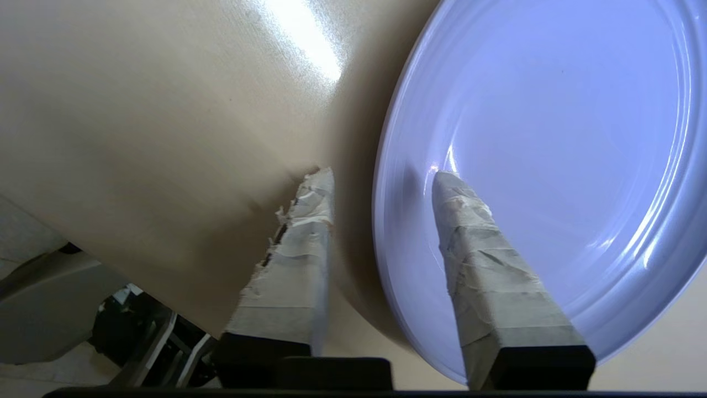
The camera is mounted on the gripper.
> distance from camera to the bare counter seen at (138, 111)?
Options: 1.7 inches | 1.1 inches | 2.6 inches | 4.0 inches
4.0 inches
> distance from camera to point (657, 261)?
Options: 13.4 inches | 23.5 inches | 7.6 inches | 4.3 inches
7.6 inches
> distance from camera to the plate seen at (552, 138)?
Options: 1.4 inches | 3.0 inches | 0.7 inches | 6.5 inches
6.5 inches
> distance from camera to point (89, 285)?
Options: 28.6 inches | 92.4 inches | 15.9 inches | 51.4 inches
28.6 inches
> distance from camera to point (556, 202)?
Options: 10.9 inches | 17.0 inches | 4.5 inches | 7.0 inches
7.0 inches
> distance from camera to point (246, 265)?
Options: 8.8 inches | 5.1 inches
5.1 inches
